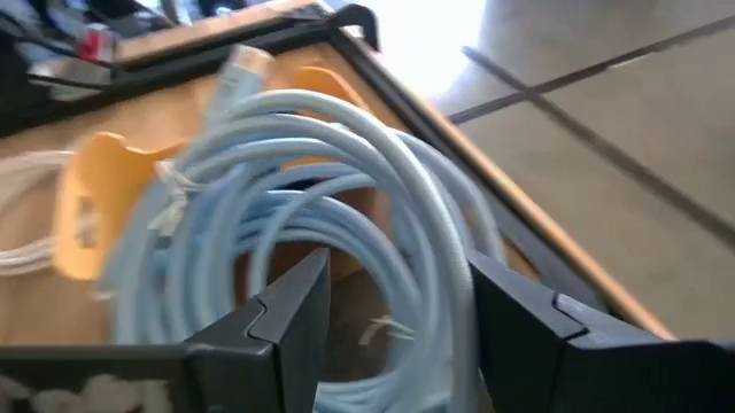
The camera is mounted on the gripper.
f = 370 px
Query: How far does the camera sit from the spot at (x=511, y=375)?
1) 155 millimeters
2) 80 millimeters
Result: 2) 80 millimeters
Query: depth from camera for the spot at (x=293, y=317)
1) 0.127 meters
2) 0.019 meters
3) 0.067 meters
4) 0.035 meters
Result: 3) 0.067 meters
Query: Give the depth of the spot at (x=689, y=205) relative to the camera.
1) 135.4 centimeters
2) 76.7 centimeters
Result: 1) 135.4 centimeters
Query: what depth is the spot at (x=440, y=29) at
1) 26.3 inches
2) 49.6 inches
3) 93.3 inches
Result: 3) 93.3 inches
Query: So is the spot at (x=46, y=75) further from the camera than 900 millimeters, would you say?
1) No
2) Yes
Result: 1) No
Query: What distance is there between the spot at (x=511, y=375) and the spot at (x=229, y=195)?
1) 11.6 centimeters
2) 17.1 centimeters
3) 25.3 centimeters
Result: 1) 11.6 centimeters
